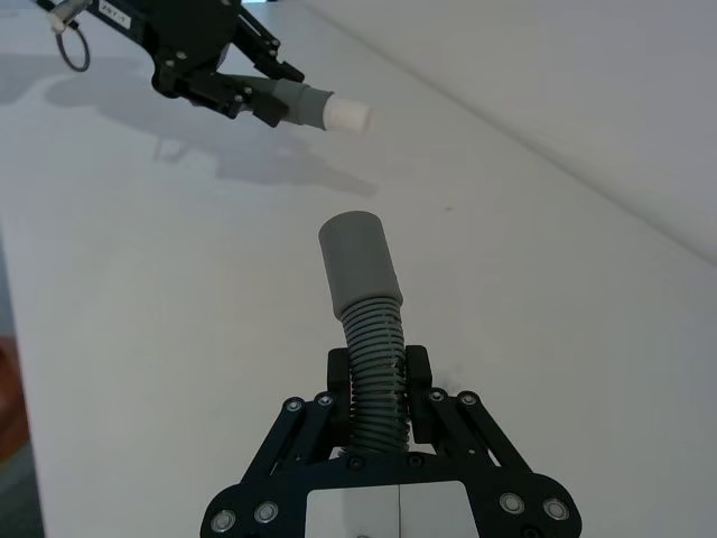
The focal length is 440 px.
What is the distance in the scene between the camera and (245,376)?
0.251 metres

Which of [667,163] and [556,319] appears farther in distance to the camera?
[667,163]

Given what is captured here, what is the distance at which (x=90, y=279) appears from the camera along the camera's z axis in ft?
0.944

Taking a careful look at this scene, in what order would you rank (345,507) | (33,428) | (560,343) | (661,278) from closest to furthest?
(345,507) < (33,428) < (560,343) < (661,278)

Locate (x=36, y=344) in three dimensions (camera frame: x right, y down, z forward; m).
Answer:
(-0.189, 0.044, 0.254)

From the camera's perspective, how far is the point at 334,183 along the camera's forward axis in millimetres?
387

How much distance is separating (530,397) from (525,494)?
0.175 m

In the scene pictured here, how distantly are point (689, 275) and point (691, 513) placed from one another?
0.674ft

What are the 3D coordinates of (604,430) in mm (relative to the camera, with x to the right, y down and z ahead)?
(142, 94, 254)

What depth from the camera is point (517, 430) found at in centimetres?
24.9

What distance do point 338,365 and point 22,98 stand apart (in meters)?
0.462

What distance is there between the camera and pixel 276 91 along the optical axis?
0.282 meters

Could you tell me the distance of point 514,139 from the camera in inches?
18.95

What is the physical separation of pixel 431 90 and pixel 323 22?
23.1 cm

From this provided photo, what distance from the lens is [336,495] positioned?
0.341 feet

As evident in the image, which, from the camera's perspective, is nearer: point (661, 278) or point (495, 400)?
point (495, 400)

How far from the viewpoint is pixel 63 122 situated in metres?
0.401

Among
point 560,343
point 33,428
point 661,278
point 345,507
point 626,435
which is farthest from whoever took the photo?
point 661,278

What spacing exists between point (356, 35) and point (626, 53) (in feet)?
1.250

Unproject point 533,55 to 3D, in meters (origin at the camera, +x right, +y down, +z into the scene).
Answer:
(0.176, -0.218, 0.445)

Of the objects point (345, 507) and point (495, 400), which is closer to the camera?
point (345, 507)

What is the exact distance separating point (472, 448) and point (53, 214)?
1.122 ft

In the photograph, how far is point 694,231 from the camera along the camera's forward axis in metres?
0.398
